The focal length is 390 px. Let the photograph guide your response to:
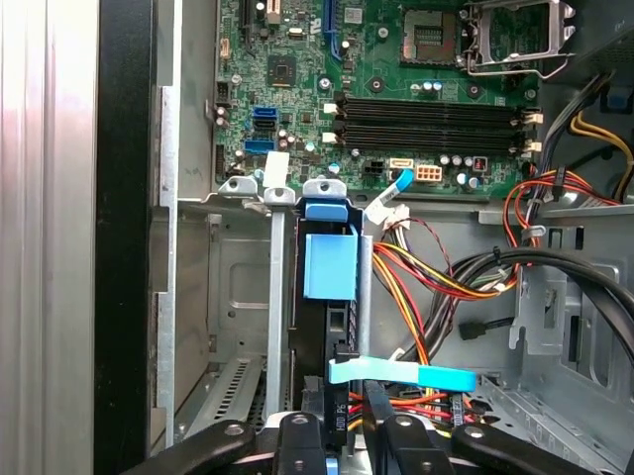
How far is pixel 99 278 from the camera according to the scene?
137 millimetres

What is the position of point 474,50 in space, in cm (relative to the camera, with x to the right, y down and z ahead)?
(11.6, -14.3, 28.8)

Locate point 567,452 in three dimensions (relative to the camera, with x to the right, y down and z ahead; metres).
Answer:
(0.133, 0.111, 0.205)

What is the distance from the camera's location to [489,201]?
1.010ft

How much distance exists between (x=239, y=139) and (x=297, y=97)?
0.175 feet

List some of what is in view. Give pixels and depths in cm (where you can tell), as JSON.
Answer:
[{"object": "light-blue flat data cable", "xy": [401, 373]}, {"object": "green motherboard", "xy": [397, 88], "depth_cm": 29.2}, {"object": "disk", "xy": [334, 327], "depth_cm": 16.2}]

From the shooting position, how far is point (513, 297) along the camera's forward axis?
1.023ft

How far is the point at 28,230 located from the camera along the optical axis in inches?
12.10

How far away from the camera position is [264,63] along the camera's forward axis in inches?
11.36

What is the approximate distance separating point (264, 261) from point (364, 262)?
0.157 metres

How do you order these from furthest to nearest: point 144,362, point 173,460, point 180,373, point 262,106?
point 262,106 → point 180,373 → point 144,362 → point 173,460

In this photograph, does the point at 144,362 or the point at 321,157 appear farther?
the point at 321,157

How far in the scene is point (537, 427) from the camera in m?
0.232

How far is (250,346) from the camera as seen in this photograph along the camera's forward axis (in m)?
0.310

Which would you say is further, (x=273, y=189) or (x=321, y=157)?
(x=321, y=157)

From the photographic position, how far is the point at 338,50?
0.290 metres

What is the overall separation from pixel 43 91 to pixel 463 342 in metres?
0.388

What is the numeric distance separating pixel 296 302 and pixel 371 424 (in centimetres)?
5.6
